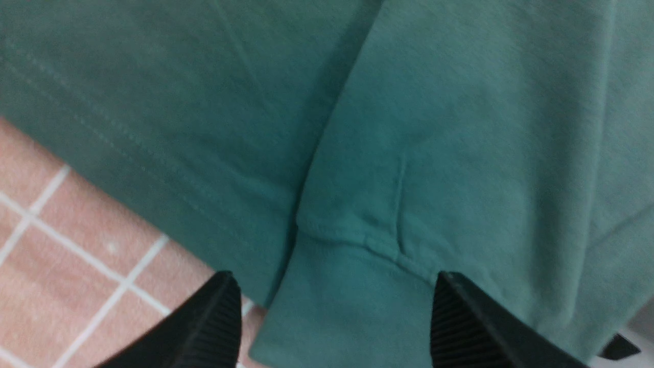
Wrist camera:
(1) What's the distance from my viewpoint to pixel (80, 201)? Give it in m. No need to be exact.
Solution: roughly 0.21 metres
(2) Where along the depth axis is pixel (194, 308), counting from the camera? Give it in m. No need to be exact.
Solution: roughly 0.09 metres
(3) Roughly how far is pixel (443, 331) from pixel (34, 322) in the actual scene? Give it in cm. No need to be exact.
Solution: roughly 21 centimetres
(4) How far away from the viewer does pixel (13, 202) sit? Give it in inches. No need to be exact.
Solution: roughly 8 inches
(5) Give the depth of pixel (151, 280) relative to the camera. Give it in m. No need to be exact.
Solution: roughly 0.22 metres
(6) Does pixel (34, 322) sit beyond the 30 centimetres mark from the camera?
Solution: nope
